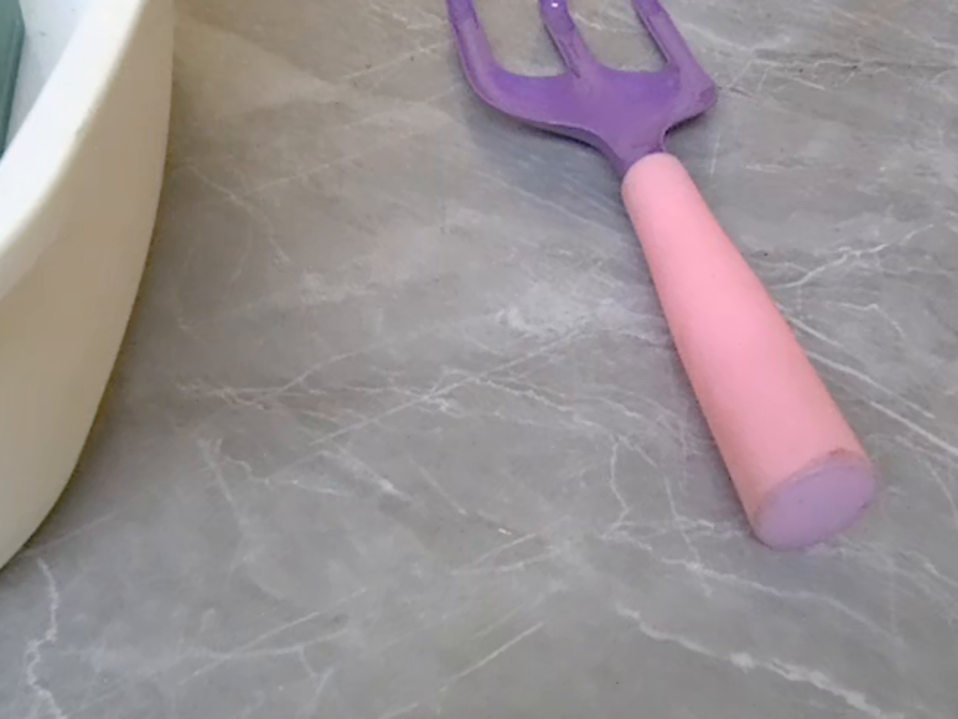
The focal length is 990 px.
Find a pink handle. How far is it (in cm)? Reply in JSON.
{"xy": [794, 461], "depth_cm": 19.1}
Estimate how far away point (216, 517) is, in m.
0.20
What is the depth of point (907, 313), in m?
0.25
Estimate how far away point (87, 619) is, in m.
0.18
